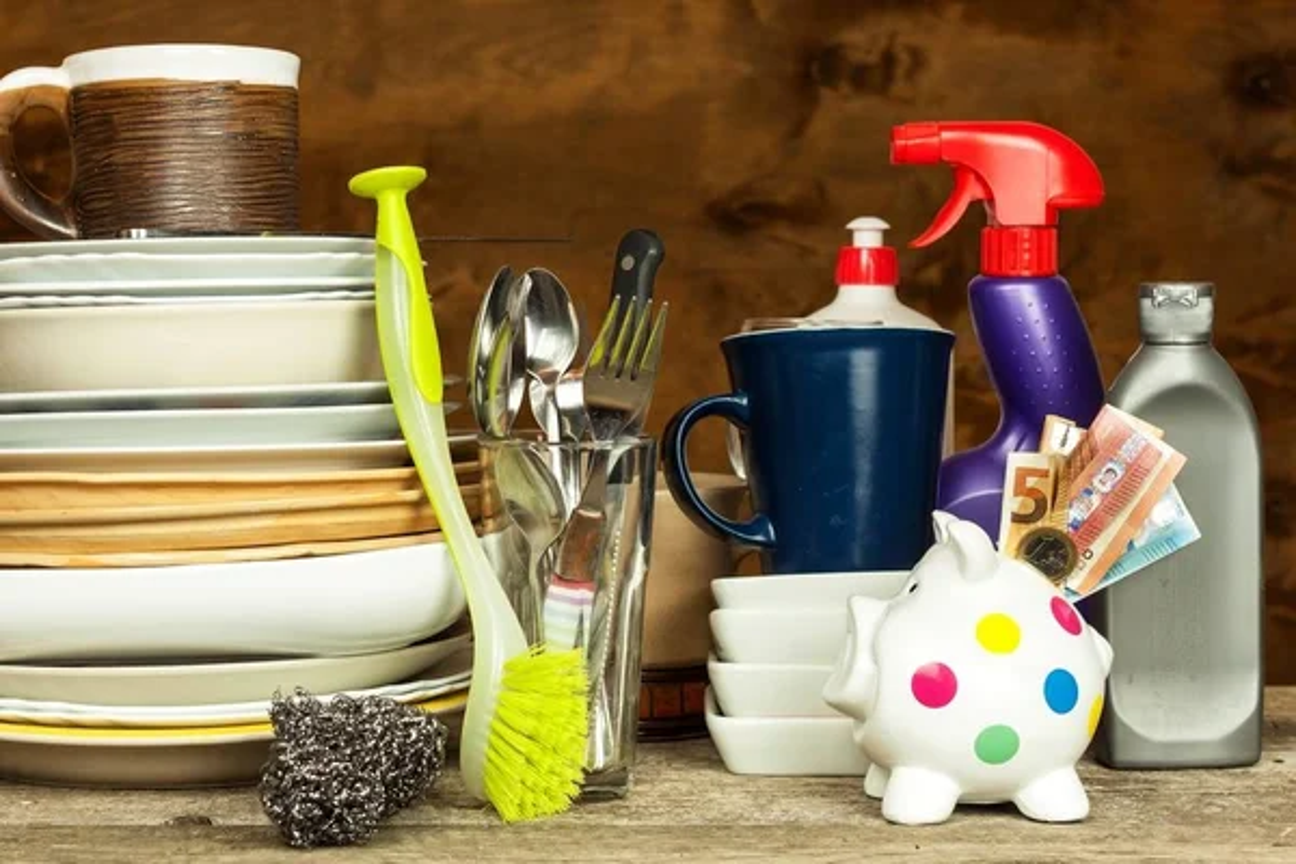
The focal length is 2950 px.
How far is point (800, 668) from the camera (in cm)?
122.9
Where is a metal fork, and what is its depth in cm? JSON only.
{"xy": [610, 422], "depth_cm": 120.5}
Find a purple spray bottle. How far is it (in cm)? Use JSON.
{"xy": [1014, 288], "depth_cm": 128.7}
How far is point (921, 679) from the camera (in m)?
1.144
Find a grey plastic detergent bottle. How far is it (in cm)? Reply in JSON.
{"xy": [1204, 577], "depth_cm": 123.1}
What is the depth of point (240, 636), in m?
1.189
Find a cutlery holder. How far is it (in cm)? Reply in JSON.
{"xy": [579, 571], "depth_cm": 119.6}
